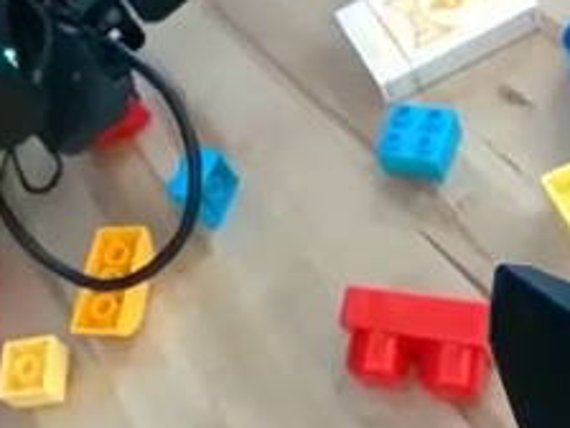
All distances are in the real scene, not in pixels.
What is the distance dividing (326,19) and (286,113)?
72 mm

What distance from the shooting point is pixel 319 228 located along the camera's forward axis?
0.451m

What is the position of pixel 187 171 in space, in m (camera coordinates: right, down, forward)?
(-0.055, -0.024, 0.460)

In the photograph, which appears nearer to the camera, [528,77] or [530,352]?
[530,352]

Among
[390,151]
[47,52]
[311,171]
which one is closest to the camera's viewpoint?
[47,52]

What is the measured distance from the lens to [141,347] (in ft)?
1.468

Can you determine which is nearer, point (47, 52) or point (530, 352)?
point (530, 352)

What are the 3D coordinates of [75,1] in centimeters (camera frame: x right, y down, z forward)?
(-12.1, -12.3, 46.4)

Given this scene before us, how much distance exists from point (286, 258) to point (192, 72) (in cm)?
16.2

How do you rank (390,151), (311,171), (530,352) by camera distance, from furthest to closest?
(311,171) > (390,151) > (530,352)

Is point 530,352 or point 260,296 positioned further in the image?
point 260,296

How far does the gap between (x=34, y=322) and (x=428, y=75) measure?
265 millimetres

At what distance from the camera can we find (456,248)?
1.380ft

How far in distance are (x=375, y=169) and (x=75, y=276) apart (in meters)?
0.172

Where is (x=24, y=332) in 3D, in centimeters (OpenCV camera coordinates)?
(-15.5, 7.0, 47.8)

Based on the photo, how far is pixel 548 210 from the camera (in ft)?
1.365

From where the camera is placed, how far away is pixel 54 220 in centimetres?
51.7

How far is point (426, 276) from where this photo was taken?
41.8 centimetres

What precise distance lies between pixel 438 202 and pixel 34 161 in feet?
0.891

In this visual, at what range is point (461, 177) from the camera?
0.440 meters

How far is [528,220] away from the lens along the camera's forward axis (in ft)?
1.366

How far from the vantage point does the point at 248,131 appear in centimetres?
50.0

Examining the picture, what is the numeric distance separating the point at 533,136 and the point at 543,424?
35.3cm
